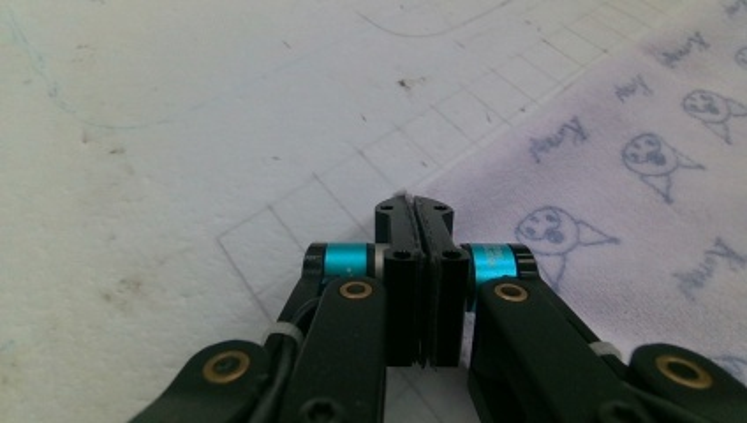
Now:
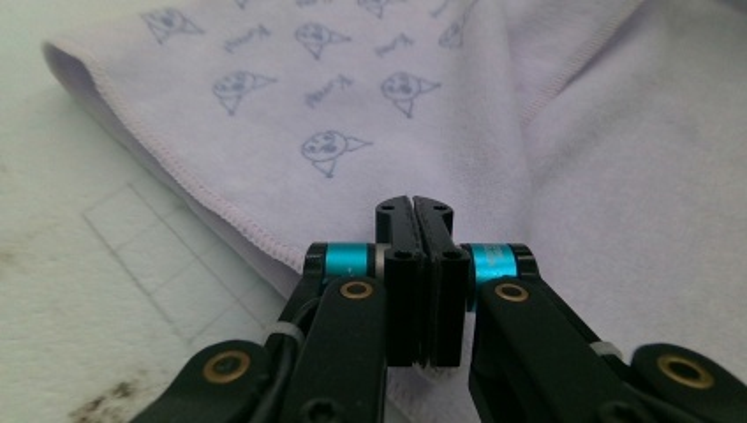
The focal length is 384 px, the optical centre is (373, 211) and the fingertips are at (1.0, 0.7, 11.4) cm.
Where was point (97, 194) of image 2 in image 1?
[233, 216]
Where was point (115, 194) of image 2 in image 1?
[253, 218]
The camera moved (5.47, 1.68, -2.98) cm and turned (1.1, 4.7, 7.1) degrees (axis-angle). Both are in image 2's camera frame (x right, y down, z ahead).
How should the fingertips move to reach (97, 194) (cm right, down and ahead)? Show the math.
Match in image 1: (233, 216)
Lens distortion: small
With the camera's turn undone = (233, 216) rotated by (-1.1, -4.7, -7.1) degrees = (198, 244)
Disparity in x = 198 - 97 = 101 px
Pixels from centre = 198 - 373 = -175 px
Depth = (focal length · move right - pixels from centre · move ahead) / disparity = (384 · 5.47 - (-175) · (-2.98)) / 101 = (2100.48 - 521.5) / 101 = 1578.98 / 101 = 15.6 cm
Right of the camera ≈ -11.4 cm
Down from the camera ≈ -0.7 cm
From the fingertips = (right, down, depth) - fingertips = (-11.4, -0.7, 15.6) - (1.0, 0.7, 11.4) = (-12.4, -1.4, 4.2) cm
Between the fingers? no
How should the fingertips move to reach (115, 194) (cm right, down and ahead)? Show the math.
Match in image 1: (253, 218)
Lens distortion: small
With the camera's turn undone = (253, 218) rotated by (-1.1, -4.7, -7.1) degrees = (220, 243)
Disparity in x = 220 - 115 = 105 px
Pixels from centre = 220 - 373 = -153 px
Depth = (focal length · move right - pixels from centre · move ahead) / disparity = (384 · 5.47 - (-153) · (-2.98)) / 105 = (2100.48 - 455.94) / 105 = 1644.54 / 105 = 15.7 cm
Right of the camera = (x - centre x) · depth / focal length = (115 - 373) · 15.7 / 384 = -10.5 cm
Down from the camera = (y - centre y) · depth / focal length = (194 - 211) · 15.7 / 384 = -0.7 cm
From the fingertips = (right, down, depth) - fingertips = (-10.5, -0.7, 15.7) - (1.0, 0.7, 11.4) = (-11.5, -1.4, 4.3) cm
Between the fingers? no
